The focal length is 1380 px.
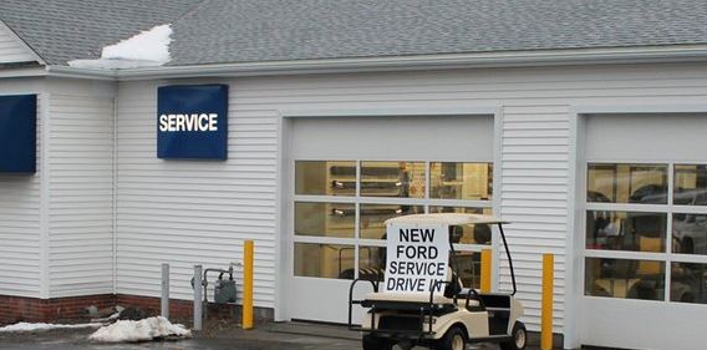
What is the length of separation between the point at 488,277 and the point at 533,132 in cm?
212

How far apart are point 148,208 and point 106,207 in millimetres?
795

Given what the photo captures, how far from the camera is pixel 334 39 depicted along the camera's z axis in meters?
21.4

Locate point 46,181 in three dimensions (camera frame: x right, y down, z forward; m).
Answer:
(-4.92, 0.10, 22.01)

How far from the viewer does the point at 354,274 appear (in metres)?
20.9

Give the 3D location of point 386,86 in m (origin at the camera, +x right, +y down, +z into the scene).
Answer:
(0.48, -1.29, 20.17)

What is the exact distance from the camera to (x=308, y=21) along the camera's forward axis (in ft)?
75.1

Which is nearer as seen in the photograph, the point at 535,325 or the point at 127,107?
the point at 535,325

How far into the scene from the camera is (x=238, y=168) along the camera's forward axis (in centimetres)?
2170

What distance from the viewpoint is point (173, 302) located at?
73.3 ft

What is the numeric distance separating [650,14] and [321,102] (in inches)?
199

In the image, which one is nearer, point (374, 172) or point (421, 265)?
point (421, 265)

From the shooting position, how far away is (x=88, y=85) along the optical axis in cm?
2261

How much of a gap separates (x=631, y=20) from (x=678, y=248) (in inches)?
126

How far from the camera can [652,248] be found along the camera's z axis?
18143 millimetres

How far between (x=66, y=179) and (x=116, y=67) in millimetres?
1996

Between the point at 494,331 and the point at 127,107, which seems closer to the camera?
the point at 494,331

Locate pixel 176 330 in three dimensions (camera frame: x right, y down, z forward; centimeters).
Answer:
(-258, 226, 2000)

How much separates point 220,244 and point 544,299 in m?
5.96

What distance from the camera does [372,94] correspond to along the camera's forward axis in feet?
66.7

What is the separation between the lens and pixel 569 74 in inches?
729
